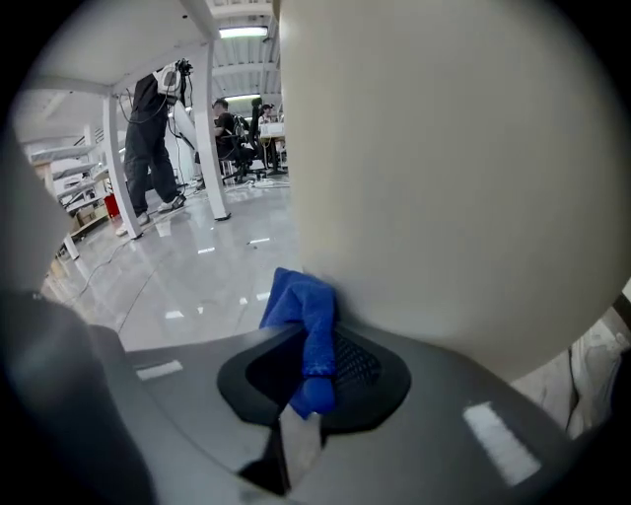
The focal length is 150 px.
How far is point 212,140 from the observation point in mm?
372

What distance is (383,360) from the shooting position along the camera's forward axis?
60mm

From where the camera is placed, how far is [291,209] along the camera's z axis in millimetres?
582

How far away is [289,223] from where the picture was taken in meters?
0.456

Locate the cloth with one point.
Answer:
[306,315]

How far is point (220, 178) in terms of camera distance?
1.491 feet
